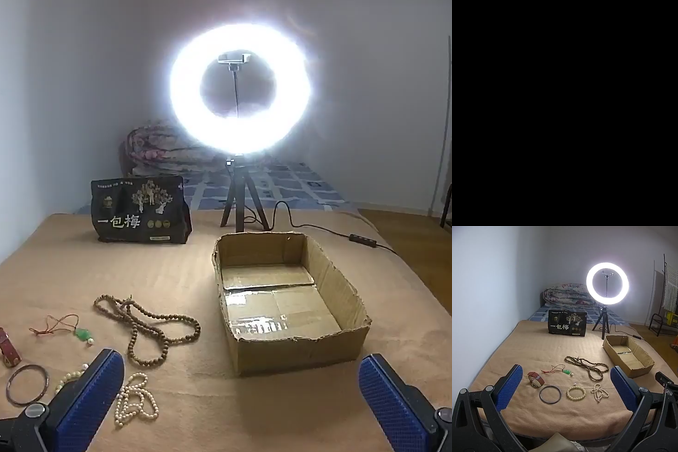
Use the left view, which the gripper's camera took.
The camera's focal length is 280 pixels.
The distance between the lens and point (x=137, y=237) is 0.64 m.
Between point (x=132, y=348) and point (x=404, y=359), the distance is 0.37 m.
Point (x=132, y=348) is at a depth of 0.34 m.
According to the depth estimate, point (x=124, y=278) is 0.50 m from the camera.
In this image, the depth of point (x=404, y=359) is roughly 0.30 m.
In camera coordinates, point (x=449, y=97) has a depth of 1.54 m.
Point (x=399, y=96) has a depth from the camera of 1.61 m.
